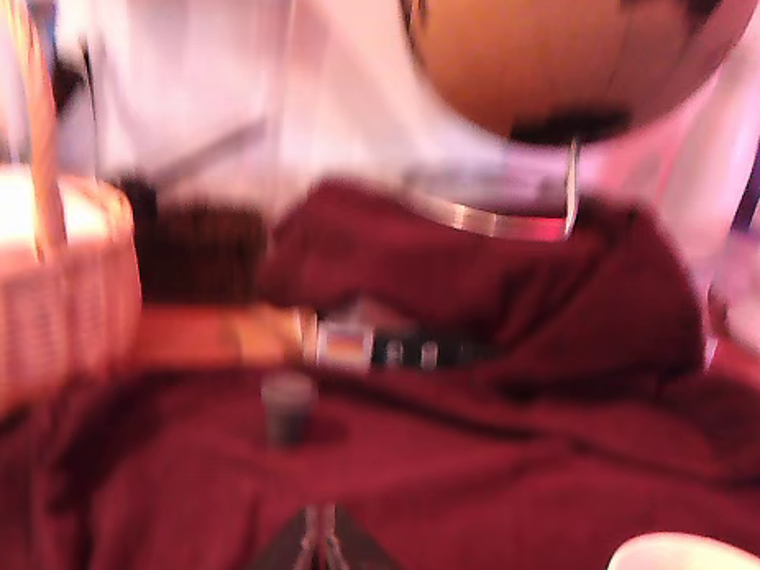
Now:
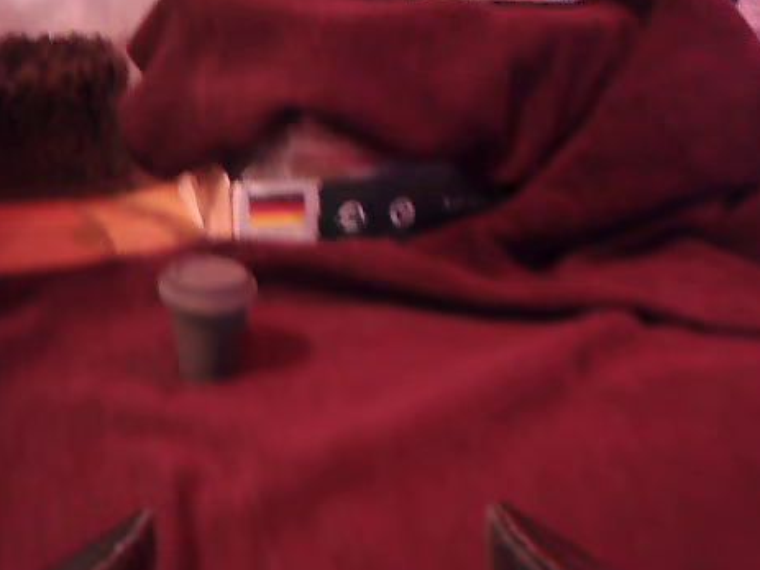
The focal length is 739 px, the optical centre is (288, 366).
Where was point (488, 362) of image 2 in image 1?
[457, 462]
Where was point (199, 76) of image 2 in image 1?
[307, 261]
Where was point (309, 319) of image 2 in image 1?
[354, 417]
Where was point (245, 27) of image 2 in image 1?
[338, 237]
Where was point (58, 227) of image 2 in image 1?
[209, 330]
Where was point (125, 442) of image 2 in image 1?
[229, 474]
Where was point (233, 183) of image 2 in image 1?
[320, 322]
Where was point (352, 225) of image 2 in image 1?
[394, 355]
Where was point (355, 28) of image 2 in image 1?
[404, 246]
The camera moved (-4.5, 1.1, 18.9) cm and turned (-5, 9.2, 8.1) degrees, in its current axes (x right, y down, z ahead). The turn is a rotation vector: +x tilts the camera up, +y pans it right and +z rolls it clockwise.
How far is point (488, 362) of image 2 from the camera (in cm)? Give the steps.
Same point in image 1: (457, 462)
Lens distortion: small
Without the rotation = (457, 462) rotated by (5, -9.2, -8.1) degrees = (342, 380)
Parallax in x = 342 − 488 = -146 px
Pixels from centre = 342 − 288 = 54 px
Depth = (focal length × move right − pixels from centre × move ahead) / parallax = (739 × (-4.5) − 54 × 18.9) / (-146) = (-3325.5 − 1020.6) / (-146) = -4346.1 / (-146) = 29.8 cm
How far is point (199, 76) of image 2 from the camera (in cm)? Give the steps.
Same point in image 1: (307, 261)
Lens distortion: small
Without the rotation = (307, 261) rotated by (5, -9.2, -8.1) degrees = (167, 200)
Parallax in y = 200 − 76 = 124 px
Pixels from centre = 200 − 366 = -166 px
Depth = (focal length × move down − pixels from centre × move ahead) / parallax = (739 × 1.1 − (-166) × 18.9) / 124 = (812.9 − (-3137.4)) / 124 = 3950.3 / 124 = 31.9 cm
